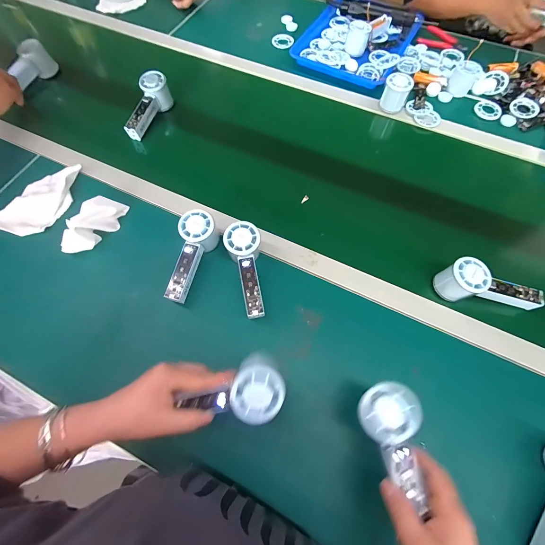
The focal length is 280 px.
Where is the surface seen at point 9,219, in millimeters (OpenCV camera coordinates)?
(-483, -97, 510)

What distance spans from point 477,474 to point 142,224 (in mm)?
659

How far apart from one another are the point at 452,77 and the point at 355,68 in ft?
0.743

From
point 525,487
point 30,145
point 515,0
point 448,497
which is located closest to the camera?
point 448,497

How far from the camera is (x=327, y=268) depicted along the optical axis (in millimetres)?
479

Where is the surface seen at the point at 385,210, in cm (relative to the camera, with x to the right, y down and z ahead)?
(23.1, -12.7, 56.9)

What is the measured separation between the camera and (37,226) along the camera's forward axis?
1.670 feet

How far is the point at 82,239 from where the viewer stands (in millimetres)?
481

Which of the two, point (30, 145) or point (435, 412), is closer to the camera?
point (435, 412)

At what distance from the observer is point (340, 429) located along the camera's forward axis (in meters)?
0.404

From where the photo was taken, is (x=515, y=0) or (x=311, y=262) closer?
(x=311, y=262)

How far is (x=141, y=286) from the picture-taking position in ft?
1.592

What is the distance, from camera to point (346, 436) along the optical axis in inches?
15.72

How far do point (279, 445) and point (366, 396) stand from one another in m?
0.162

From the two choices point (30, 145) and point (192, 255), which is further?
point (30, 145)

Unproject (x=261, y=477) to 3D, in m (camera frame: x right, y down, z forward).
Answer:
(-0.015, 0.280, 0.380)

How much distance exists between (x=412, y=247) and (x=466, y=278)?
14.6cm

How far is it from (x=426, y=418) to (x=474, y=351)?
4.87 inches

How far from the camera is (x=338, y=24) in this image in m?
0.772

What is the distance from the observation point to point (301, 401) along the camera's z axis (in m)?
0.421

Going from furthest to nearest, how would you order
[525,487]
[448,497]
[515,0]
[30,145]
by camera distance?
1. [515,0]
2. [30,145]
3. [525,487]
4. [448,497]

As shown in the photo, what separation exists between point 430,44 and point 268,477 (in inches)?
41.34

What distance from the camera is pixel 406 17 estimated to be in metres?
0.735
